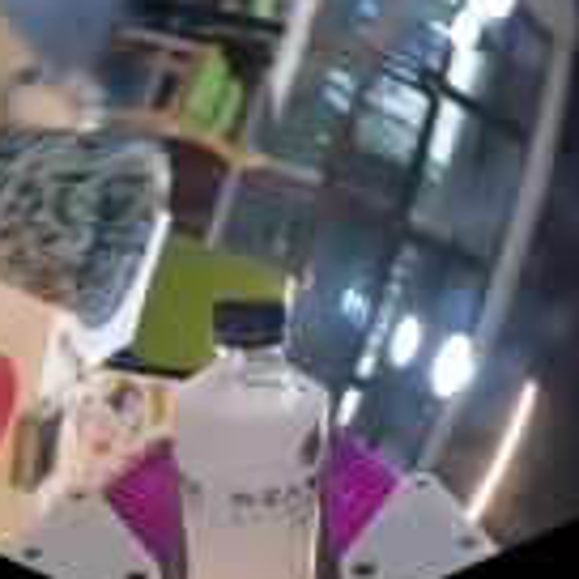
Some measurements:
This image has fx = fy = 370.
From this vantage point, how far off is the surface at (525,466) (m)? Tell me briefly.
Around 2.17 metres.
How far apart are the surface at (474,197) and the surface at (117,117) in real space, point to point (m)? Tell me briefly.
Just about 2.93 metres.
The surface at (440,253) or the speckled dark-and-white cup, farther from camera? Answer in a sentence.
The surface at (440,253) is further.
